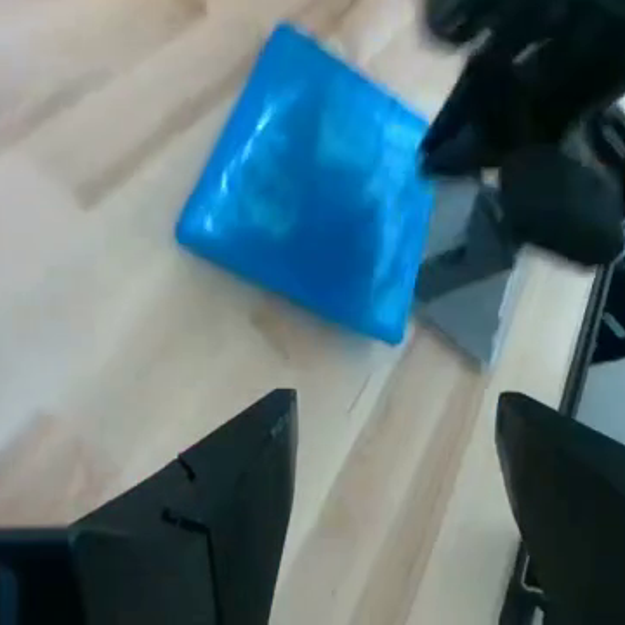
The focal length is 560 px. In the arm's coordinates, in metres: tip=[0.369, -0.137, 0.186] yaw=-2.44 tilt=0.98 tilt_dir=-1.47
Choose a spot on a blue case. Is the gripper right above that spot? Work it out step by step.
Blue case: pixel (311, 226)
Spot straight below the gripper: (100, 493)
Gap right in the image ≈ 0.078 m
Gap up in the image ≈ 0.147 m
Image right, in the arm's axes = (cos(yaw), sin(yaw)) = (cos(-2.44), sin(-2.44)) = (-0.764, -0.645)
Image up, in the arm's axes = (-sin(yaw), cos(yaw)) = (0.645, -0.764)
Move = gap right · image right + gap up · image up = 0.078 · (-0.764, -0.645) + 0.147 · (0.645, -0.764) = (0.035, -0.163) m
Goal = tip + move = (0.369, -0.137) + (0.035, -0.163) = (0.404, -0.300) m
Length of the move = √(0.035² + (-0.163)²) = 0.167 m
Lined up (within 0.02 m)? 0.167 ≥ 0.02, so no
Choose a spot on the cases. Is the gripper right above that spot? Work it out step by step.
Cases: pixel (311, 188)
Spot straight below the gripper: (100, 493)
Gap right in the image ≈ 0.076 m
Gap up in the image ≈ 0.170 m
Image right, in the arm's axes = (cos(yaw), sin(yaw)) = (cos(-2.44), sin(-2.44)) = (-0.764, -0.645)
Image up, in the arm's axes = (-sin(yaw), cos(yaw)) = (0.645, -0.764)
Move = gap right · image right + gap up · image up = 0.076 · (-0.764, -0.645) + 0.170 · (0.645, -0.764) = (0.052, -0.179) m
Goal = tip + move = (0.369, -0.137) + (0.052, -0.179) = (0.421, -0.316) m
Length of the move = √(0.052² + (-0.179)²) = 0.186 m
Lined up (within 0.02 m)? 0.186 ≥ 0.02, so no
